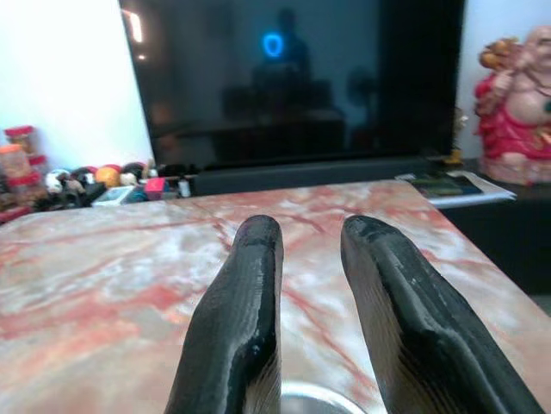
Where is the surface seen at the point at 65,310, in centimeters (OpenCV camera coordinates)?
(-26.1, 13.7, 43.1)

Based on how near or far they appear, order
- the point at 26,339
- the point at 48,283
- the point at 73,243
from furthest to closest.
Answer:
1. the point at 73,243
2. the point at 48,283
3. the point at 26,339

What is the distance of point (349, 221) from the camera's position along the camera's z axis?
0.101 metres

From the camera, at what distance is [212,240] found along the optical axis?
1.874 ft

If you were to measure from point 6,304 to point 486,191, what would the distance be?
110.6cm

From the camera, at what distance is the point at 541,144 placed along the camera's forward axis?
1.074 metres

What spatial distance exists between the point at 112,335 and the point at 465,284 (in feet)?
1.316

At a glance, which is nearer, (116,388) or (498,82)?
(116,388)

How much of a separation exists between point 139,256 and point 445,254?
17.66 inches

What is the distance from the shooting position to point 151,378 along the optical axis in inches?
12.49

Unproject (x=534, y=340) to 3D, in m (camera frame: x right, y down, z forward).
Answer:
(0.234, 0.125, 0.309)

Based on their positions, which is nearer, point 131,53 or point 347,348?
point 347,348

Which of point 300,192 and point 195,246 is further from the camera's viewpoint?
point 300,192

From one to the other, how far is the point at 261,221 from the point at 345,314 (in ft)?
1.010

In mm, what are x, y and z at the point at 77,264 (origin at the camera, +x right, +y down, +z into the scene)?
(-313, 99, 546)

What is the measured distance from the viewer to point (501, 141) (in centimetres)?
111.3

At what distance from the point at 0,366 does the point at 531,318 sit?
53.4 cm

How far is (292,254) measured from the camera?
497 millimetres

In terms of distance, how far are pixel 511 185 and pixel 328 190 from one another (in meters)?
0.709

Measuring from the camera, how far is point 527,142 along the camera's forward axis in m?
1.082

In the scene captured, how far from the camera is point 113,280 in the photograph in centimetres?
48.5

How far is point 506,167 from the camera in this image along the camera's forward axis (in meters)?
1.094

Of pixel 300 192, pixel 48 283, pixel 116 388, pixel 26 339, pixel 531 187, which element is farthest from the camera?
pixel 531 187
